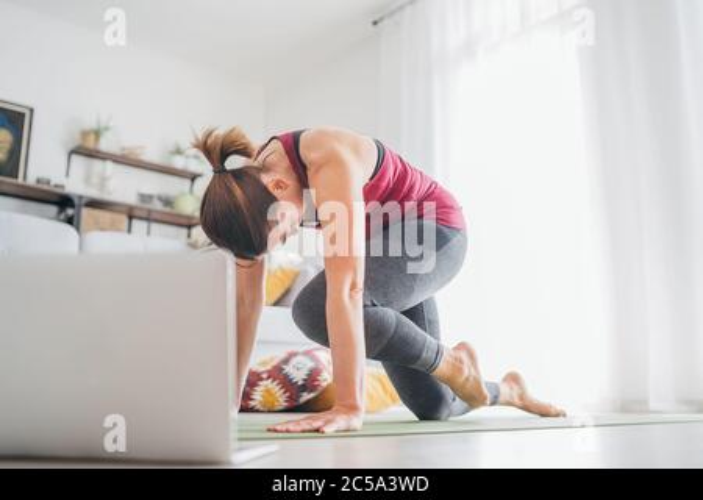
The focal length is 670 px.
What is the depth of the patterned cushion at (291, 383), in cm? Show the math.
Opposite edges: (244, 387), (331, 375)
True span ≈ 27.9 cm
Span in pixels = √((331 − 244)² + (387 − 375)²) = 88 px
Distance from the camera = focal length × true span ÷ span in pixels = 670 × 27.9 ÷ 88 = 212.4 cm
